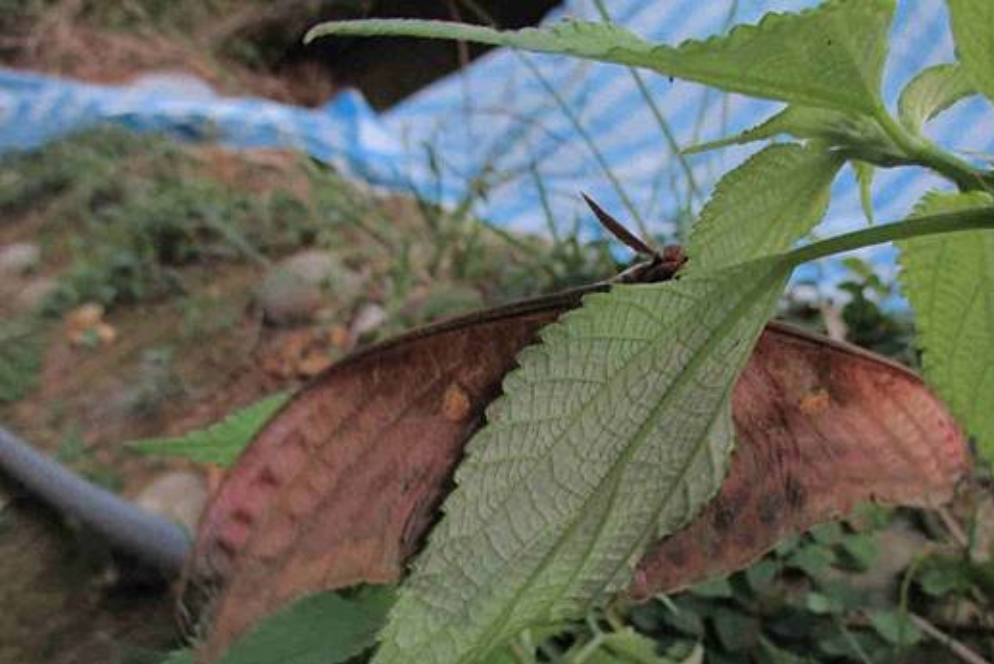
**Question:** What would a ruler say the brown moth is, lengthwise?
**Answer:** 122 mm

